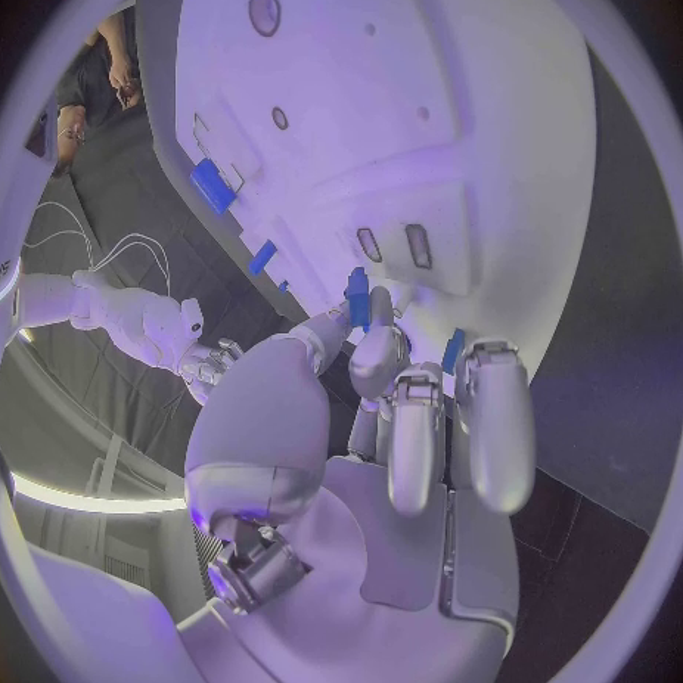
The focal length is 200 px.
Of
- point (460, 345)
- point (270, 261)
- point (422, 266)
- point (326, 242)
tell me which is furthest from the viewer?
point (270, 261)

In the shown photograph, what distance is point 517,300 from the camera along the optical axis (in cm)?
8.3

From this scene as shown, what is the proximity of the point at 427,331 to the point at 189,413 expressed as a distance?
130.3 cm

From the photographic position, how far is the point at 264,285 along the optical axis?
1.832ft

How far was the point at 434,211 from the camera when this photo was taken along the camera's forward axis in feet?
0.260

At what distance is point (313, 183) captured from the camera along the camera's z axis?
0.116 m

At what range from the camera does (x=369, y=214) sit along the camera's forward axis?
10.8 centimetres

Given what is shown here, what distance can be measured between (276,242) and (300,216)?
59 mm

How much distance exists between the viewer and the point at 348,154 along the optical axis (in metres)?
0.084

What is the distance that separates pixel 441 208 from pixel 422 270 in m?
0.038

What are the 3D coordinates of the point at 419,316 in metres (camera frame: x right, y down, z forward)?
(0.066, -0.017, 0.162)

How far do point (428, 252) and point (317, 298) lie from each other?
0.186 meters

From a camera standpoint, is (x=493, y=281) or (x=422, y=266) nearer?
(x=493, y=281)

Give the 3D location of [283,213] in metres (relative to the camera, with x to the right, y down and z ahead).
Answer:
(-0.057, -0.102, 0.180)

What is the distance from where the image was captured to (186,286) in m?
0.791

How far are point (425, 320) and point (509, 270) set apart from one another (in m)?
0.086

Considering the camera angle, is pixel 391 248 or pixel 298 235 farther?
pixel 298 235

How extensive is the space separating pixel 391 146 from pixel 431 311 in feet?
0.338

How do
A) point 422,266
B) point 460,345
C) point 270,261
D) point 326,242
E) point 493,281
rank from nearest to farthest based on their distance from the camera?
point 493,281 → point 422,266 → point 460,345 → point 326,242 → point 270,261

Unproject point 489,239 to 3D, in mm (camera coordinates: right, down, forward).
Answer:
(69, -38, 75)

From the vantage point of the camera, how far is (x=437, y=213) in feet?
0.258

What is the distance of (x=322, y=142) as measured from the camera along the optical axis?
0.087m

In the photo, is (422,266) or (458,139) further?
(422,266)
